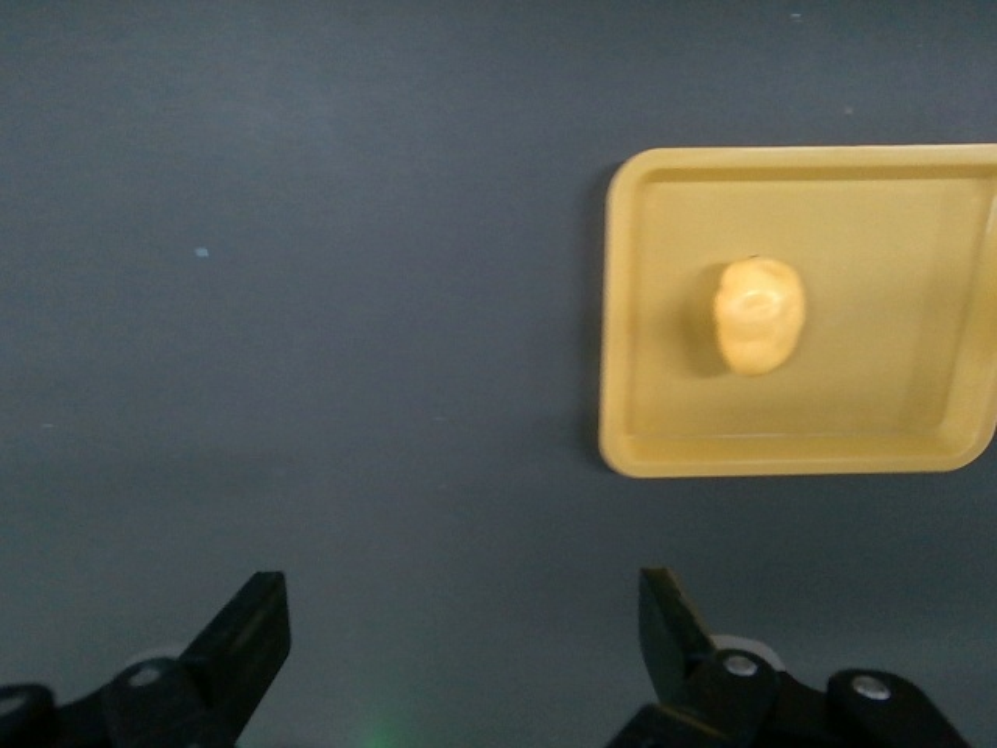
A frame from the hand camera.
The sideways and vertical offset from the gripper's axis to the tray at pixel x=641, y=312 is 123 mm to the right and 89 mm up.
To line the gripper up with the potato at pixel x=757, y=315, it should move 202 mm to the right and 86 mm up.
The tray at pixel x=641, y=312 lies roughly 374 mm from the fingertips.
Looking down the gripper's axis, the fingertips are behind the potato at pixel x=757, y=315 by 298 mm.
